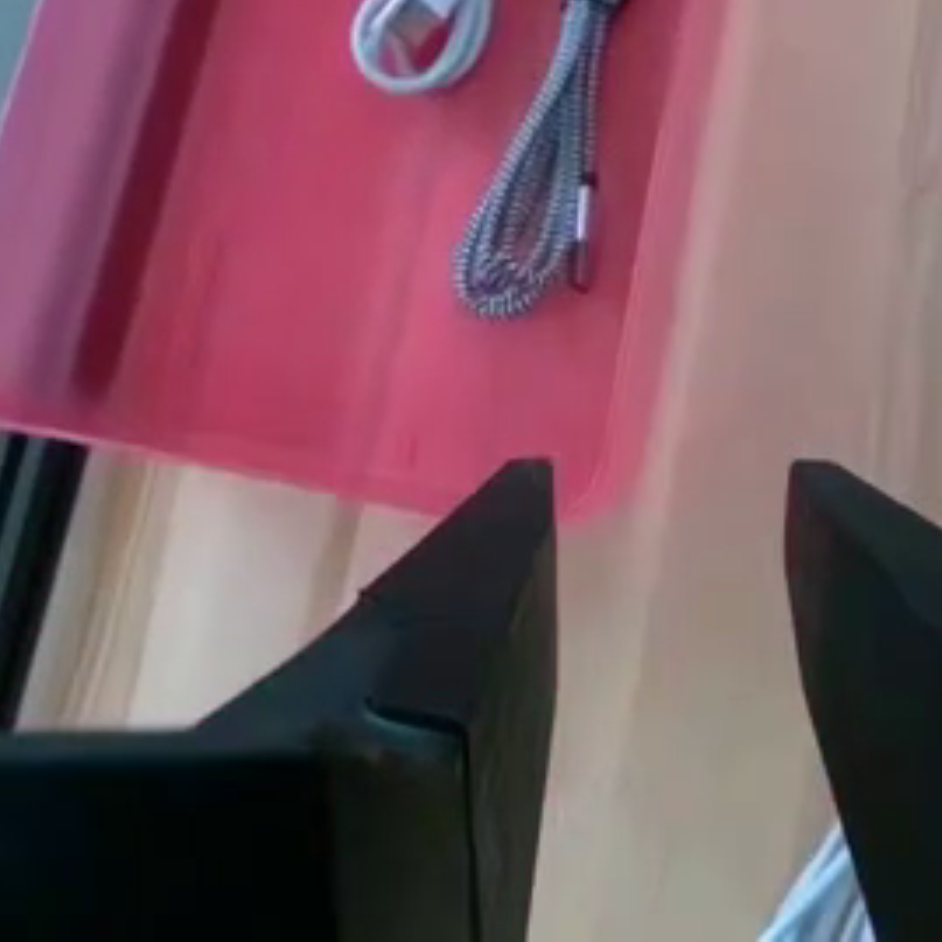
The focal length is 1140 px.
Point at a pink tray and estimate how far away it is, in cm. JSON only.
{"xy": [204, 313], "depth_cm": 34.8}
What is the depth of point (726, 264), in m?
0.31
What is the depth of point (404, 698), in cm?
6.3
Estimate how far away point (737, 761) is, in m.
0.28
